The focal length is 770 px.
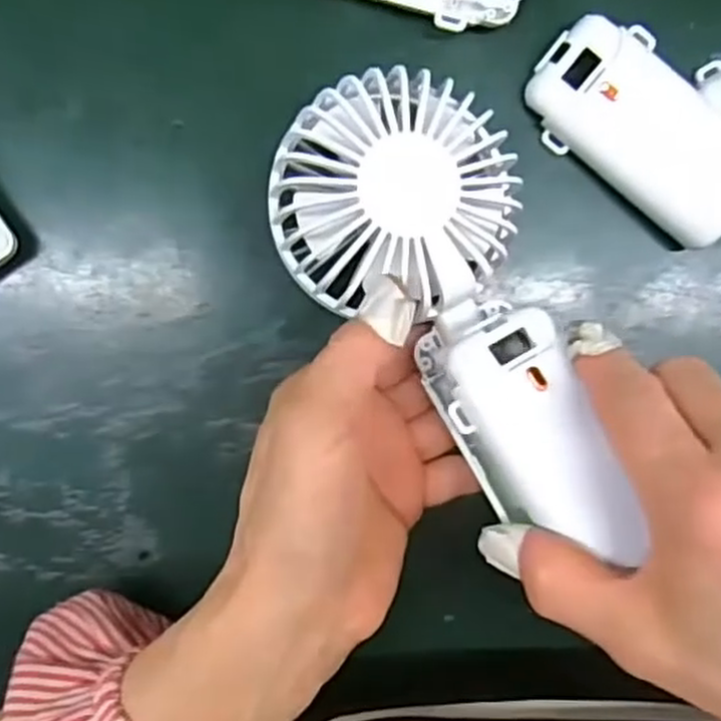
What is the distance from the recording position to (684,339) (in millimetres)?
299

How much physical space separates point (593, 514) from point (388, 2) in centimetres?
19.9

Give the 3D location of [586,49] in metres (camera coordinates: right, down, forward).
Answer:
(0.082, -0.113, 0.275)

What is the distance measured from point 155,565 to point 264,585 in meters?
0.099

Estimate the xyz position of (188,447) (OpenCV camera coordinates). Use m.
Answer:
(-0.067, 0.034, 0.301)

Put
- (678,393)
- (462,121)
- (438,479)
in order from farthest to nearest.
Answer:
(438,479) > (462,121) > (678,393)

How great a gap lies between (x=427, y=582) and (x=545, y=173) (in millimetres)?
170

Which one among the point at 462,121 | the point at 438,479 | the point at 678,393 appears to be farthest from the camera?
the point at 438,479

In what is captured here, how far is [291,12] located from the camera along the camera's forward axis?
0.946 feet

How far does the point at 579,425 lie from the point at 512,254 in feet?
0.296

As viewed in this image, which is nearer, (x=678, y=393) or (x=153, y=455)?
(x=678, y=393)

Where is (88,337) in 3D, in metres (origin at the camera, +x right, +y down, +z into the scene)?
(-0.102, -0.009, 0.293)

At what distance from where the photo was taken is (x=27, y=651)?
0.251 metres

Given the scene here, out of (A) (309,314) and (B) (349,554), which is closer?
(B) (349,554)

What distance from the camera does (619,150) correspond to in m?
0.283

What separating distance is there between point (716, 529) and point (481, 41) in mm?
200

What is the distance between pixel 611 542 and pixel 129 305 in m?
0.190

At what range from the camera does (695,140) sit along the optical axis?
282mm

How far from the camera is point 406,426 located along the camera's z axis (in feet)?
0.905

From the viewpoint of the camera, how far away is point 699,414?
0.208 m

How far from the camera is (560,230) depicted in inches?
11.78

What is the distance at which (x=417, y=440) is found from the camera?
27.7cm

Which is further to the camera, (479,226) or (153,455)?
(153,455)
